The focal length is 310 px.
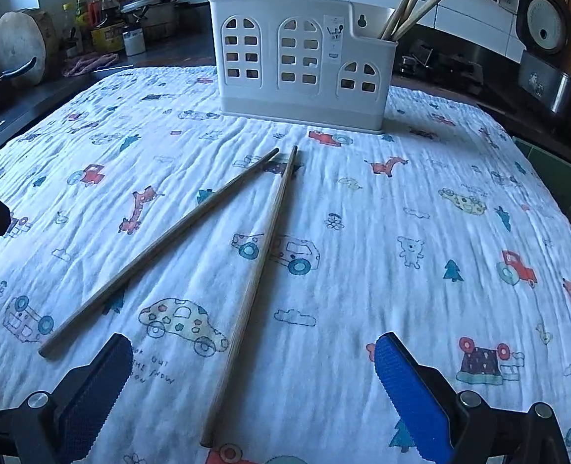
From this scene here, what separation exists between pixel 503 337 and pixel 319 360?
4.86 inches

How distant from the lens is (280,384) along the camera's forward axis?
12.9cm

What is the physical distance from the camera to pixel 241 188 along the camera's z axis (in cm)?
22.9

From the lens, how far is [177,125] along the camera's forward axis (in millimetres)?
317

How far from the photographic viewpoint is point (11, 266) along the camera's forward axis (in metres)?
0.161

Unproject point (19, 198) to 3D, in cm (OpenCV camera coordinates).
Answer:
(-26.6, -4.0, 21.9)

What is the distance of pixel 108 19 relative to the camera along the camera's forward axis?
0.681m

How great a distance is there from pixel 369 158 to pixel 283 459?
0.816 feet

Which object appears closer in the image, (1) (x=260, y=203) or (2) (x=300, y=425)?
(2) (x=300, y=425)

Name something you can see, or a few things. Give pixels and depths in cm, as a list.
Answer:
- white utensil holder (301, 64): 27.8 cm

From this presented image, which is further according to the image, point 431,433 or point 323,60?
point 323,60

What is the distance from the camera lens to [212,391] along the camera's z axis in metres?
0.123

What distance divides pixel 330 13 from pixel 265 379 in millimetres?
300

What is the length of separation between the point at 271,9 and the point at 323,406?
1.047 feet

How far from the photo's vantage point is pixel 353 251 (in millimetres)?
191

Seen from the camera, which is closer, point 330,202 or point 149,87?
point 330,202

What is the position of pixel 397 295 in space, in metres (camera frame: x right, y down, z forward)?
(0.066, 0.036, 0.169)

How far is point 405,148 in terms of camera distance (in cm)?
30.2
